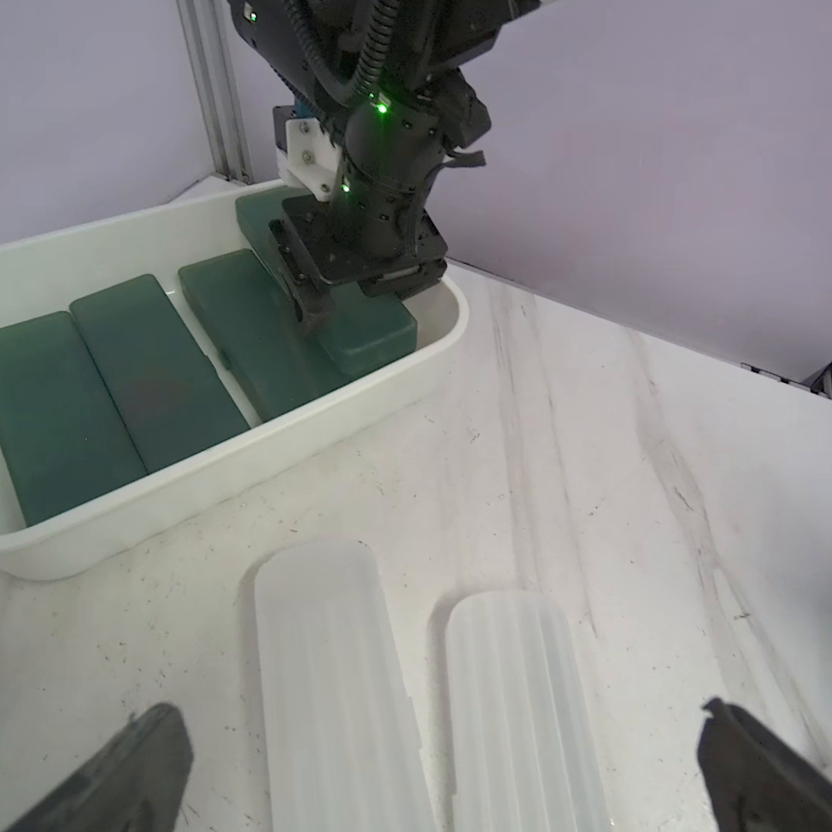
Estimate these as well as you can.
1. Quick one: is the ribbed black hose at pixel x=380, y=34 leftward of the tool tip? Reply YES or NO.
YES
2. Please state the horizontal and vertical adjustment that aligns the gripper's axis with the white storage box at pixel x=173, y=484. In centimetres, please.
left by 16.0; down by 6.7
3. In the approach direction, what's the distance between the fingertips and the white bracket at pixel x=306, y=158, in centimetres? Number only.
35.1
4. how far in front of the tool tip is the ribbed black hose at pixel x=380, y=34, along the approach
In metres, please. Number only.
0.226
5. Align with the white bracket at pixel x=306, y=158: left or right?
left
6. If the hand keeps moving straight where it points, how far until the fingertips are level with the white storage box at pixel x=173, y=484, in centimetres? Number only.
19.2
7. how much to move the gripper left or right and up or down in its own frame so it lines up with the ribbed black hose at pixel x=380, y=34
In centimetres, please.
left by 3.3; up by 13.5
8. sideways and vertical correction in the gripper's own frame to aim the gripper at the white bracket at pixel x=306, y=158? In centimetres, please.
left by 10.4; up by 8.8
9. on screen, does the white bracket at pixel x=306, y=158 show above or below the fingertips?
above
